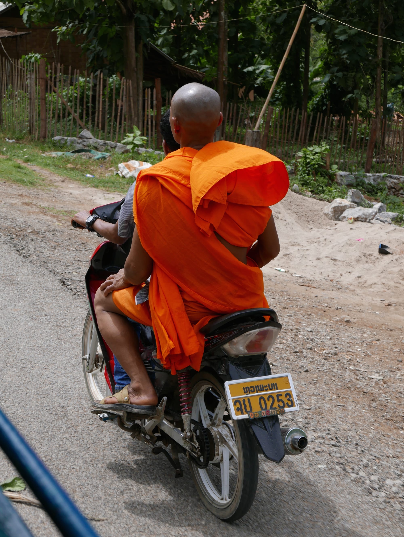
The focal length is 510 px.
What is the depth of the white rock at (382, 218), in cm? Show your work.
Opposite edges: (373, 219), (391, 220)
Physical span ≈ 36.2 cm
Span in pixels = √((391 - 373)² + (220 - 219)²) = 18 px
Distance from the camera = focal length · physical span / span in pixels = 510 · 36.2 / 18 = 1025.7 cm
